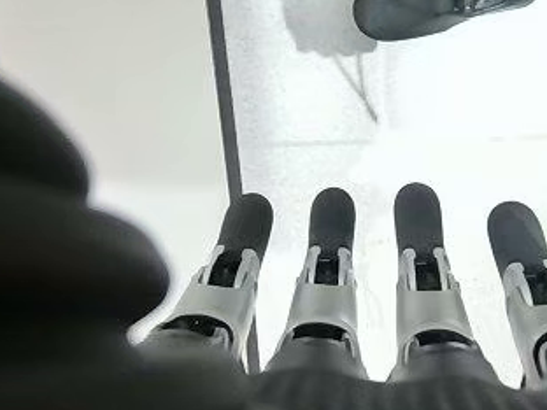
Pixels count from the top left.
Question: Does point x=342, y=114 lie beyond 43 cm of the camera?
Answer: yes

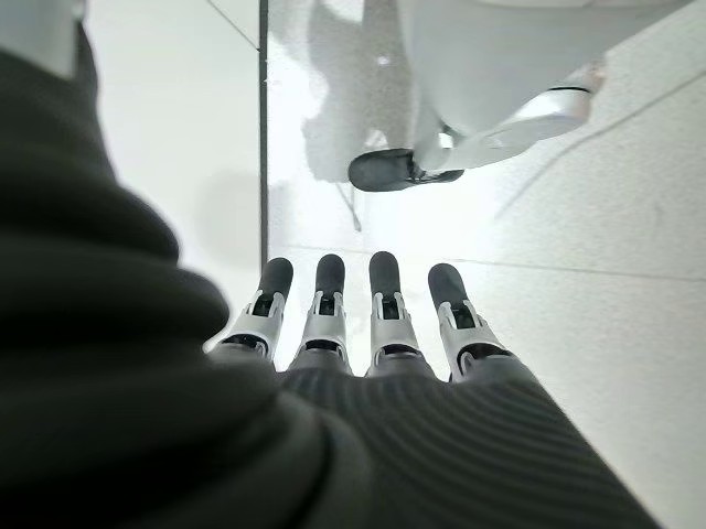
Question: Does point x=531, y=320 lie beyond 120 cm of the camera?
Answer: no

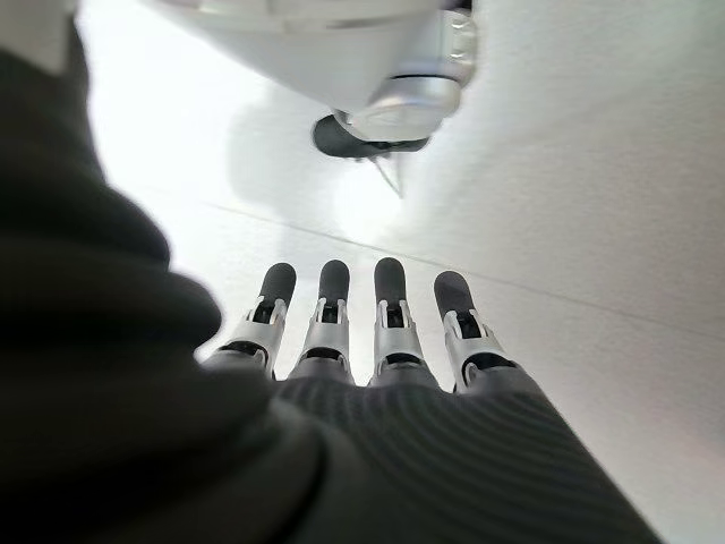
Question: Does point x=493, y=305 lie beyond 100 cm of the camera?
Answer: no

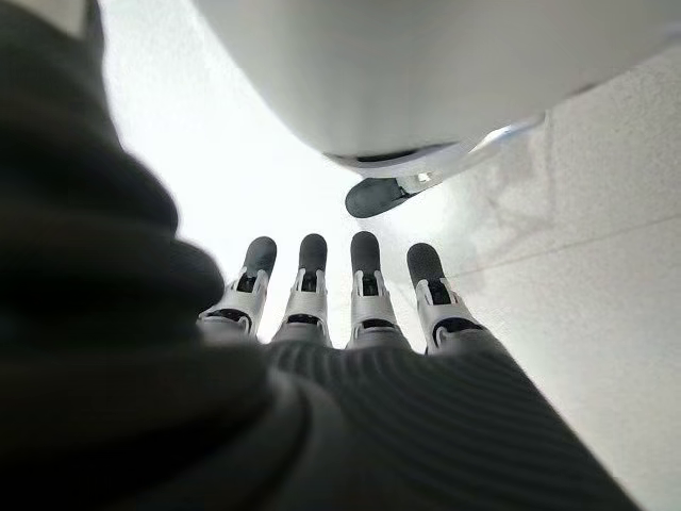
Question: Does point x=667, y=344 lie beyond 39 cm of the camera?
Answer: yes

